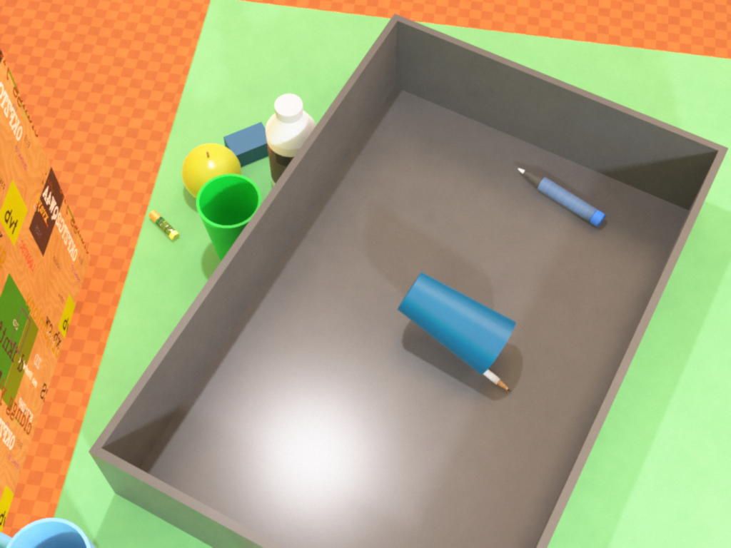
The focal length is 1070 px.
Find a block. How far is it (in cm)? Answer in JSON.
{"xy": [248, 144], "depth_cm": 125.0}
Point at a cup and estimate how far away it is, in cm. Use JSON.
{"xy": [227, 208], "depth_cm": 118.1}
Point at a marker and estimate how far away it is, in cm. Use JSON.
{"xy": [566, 198], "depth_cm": 122.4}
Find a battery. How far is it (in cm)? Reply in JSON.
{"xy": [163, 225], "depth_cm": 121.3}
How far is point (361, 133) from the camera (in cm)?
128.1
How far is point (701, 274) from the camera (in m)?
1.197
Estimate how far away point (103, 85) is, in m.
2.328
